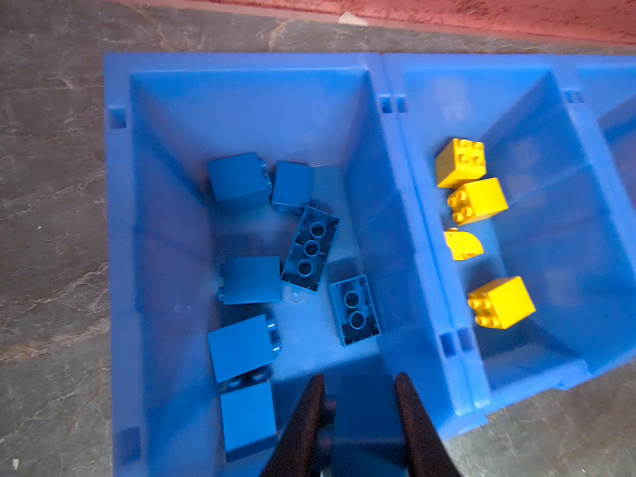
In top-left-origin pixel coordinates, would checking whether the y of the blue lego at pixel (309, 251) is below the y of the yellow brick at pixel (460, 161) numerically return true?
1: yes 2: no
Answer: 2: no
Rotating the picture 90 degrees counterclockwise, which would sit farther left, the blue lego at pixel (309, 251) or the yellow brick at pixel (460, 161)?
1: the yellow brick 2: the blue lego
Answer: 1: the yellow brick
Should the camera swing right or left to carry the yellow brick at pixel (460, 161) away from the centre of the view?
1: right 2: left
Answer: 2: left
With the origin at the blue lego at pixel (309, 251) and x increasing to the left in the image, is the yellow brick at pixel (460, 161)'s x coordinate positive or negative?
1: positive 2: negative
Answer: 2: negative
